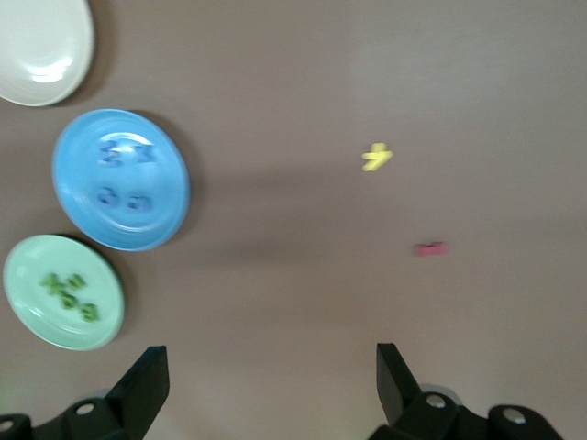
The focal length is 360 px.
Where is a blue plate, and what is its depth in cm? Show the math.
Location: (121, 181)
Opposite edges: (67, 126), (174, 232)
Apparent span = √((174 - 67)² + (232 - 126)²) = 151 px
True span ≈ 20.2 cm
Depth = focal length · true span / apparent span = 360 · 20.2 / 151 = 48.2 cm
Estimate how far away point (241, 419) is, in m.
0.607
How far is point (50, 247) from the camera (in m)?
0.549
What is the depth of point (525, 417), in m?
0.092
